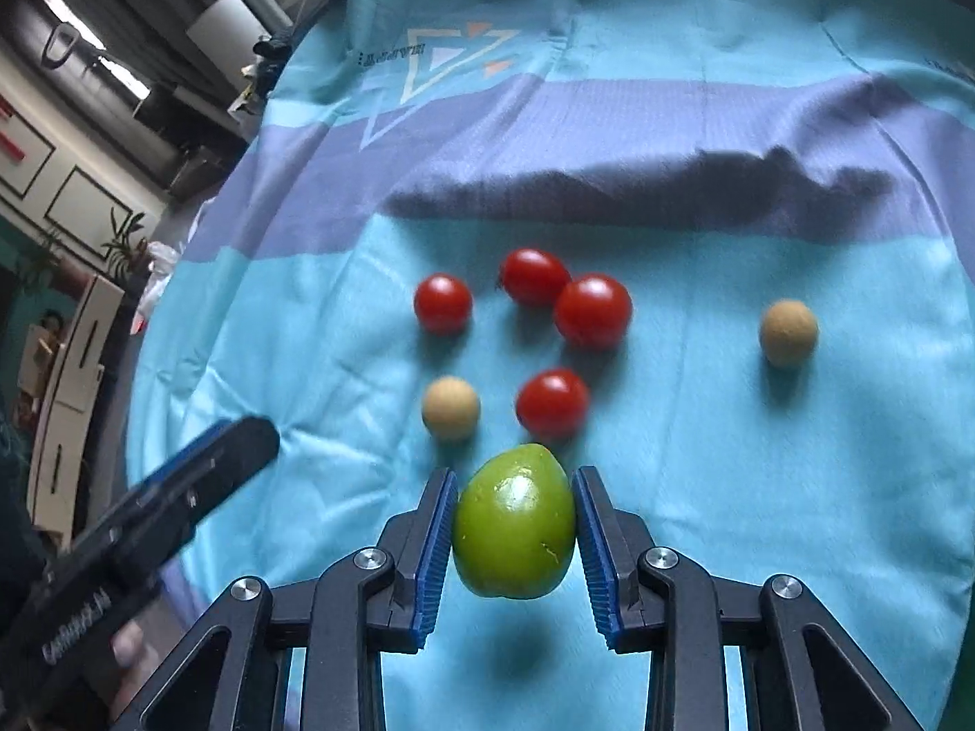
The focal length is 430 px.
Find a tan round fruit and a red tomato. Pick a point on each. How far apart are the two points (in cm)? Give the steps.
Tan round fruit: pixel (450, 405), depth ≈ 16.8 cm
Red tomato: pixel (592, 314), depth ≈ 16.3 cm
Difference across the image ≈ 6.6 cm
Depth difference = 16.8 − 16.3 = 0.5 cm
Distance = √(difference across the image² + depth difference²) = √(6.6² + 0.5²) = 6.6 cm
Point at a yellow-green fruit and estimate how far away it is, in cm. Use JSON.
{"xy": [515, 510], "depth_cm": 10.3}
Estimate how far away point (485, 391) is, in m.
0.19
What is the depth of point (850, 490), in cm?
11.4
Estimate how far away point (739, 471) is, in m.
0.14
